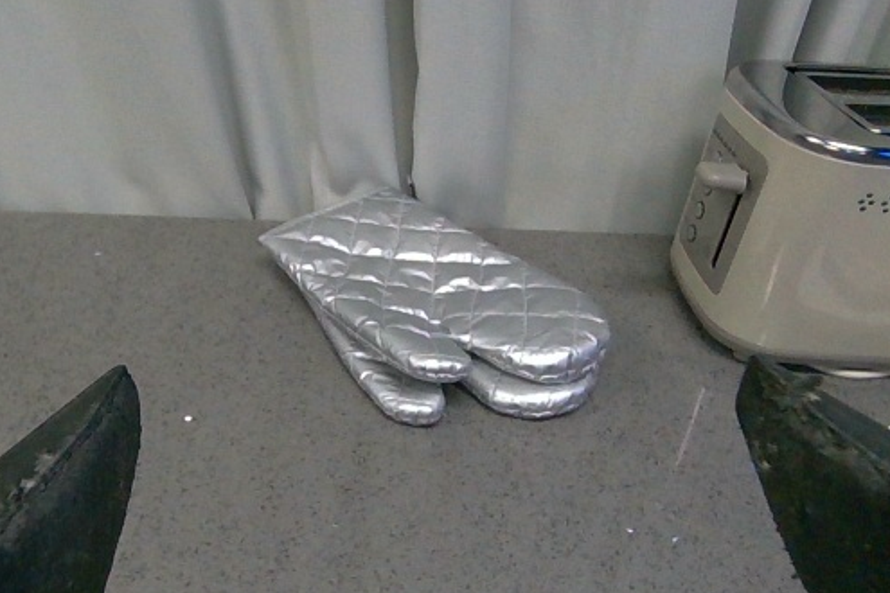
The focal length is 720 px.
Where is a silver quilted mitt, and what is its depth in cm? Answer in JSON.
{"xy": [409, 293], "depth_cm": 53.8}
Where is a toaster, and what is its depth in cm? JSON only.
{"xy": [804, 245], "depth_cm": 46.2}
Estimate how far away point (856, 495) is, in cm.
7.7
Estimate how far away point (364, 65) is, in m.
0.592
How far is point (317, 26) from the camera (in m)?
0.571
